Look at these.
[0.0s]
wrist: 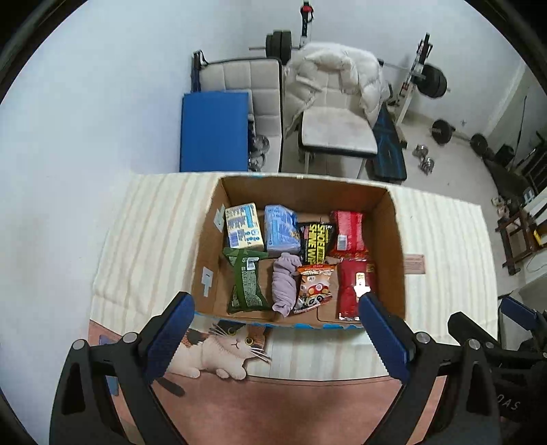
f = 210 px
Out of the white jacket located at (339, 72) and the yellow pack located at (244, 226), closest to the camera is the yellow pack.
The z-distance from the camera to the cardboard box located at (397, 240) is 31.2 cm.
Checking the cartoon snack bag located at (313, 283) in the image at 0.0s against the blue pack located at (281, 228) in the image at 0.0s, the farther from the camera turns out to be the blue pack.
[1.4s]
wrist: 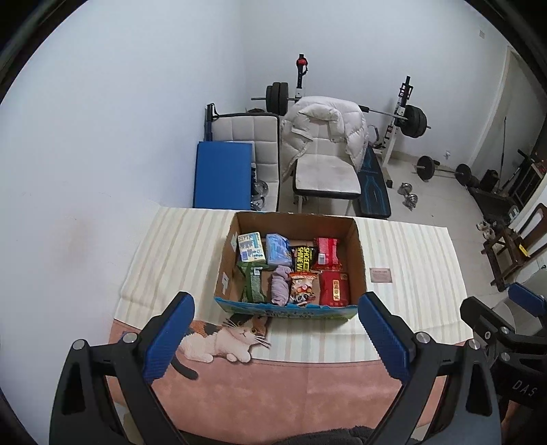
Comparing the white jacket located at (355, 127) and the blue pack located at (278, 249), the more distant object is the white jacket.
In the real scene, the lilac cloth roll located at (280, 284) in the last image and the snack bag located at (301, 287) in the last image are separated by 5.2 cm, point to point.
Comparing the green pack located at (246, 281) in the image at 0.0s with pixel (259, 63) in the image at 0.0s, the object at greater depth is pixel (259, 63) in the image at 0.0s.
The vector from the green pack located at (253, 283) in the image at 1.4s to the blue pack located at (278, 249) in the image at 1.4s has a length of 11.9 cm.
